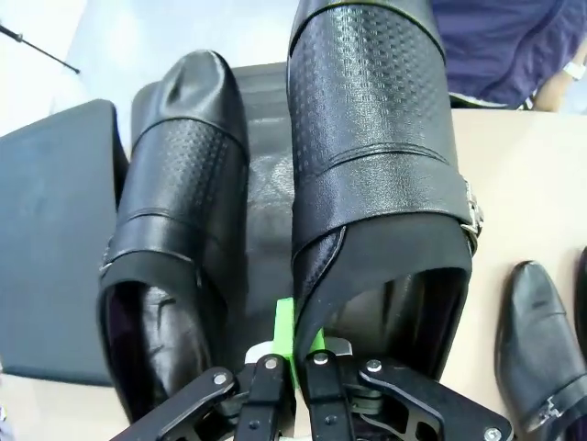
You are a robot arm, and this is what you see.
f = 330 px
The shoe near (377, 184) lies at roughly 10cm from the camera.
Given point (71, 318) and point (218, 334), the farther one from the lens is point (71, 318).
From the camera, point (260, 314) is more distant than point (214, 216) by 6cm.
